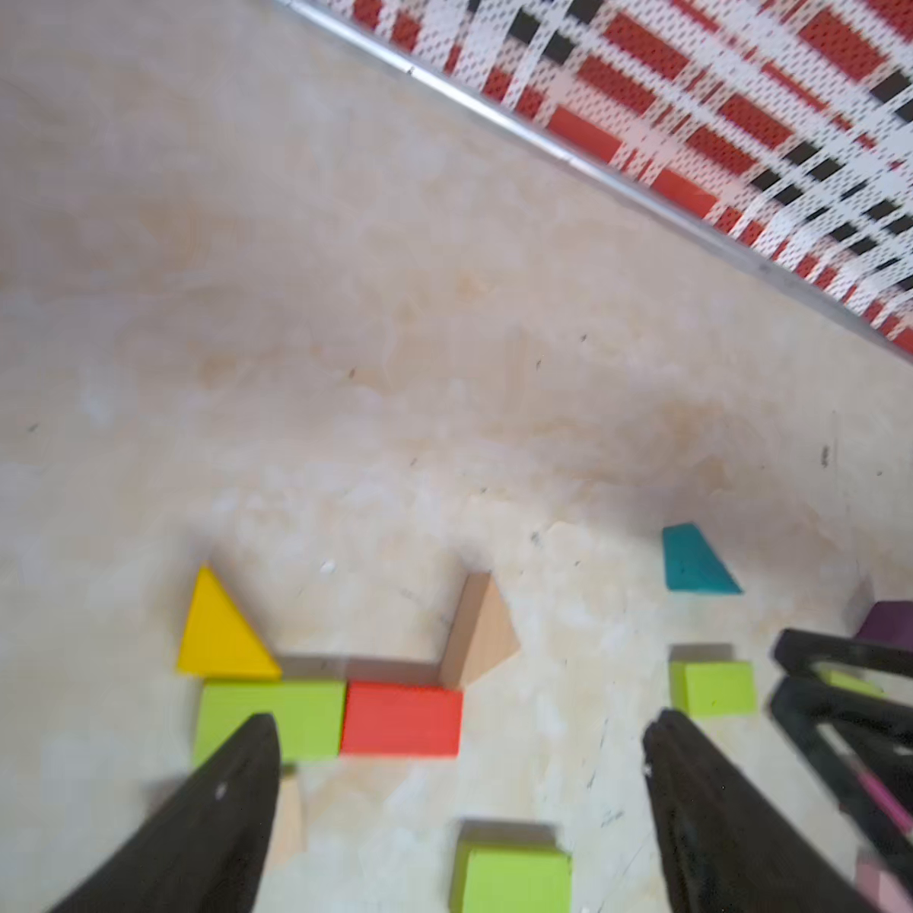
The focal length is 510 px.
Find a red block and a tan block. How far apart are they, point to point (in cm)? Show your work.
Red block: pixel (402, 720), depth ≈ 24.5 cm
Tan block: pixel (482, 644), depth ≈ 25.5 cm
Gap in the image plane ≈ 5.0 cm
Depth gap = 25.5 − 24.5 = 1.0 cm
Distance = √(gap in the image plane² + depth gap²) = √(5.0² + 1.0²) = 5.1 cm
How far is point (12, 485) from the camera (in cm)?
21.9
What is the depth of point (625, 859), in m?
0.290
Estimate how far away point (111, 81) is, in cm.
27.8
